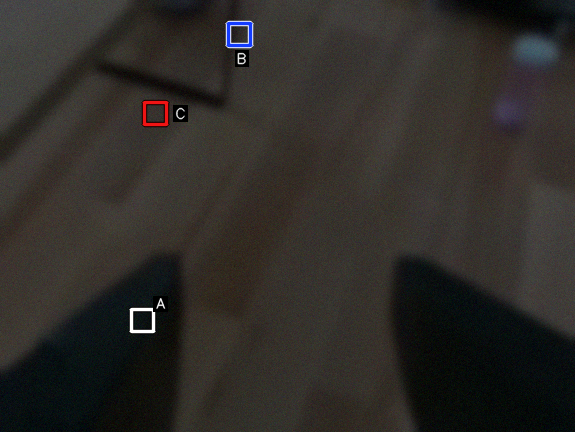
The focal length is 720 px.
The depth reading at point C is 466 millimeters.
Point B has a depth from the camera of 539 millimeters.
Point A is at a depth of 80 millimeters.
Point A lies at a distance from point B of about 484 millimeters.
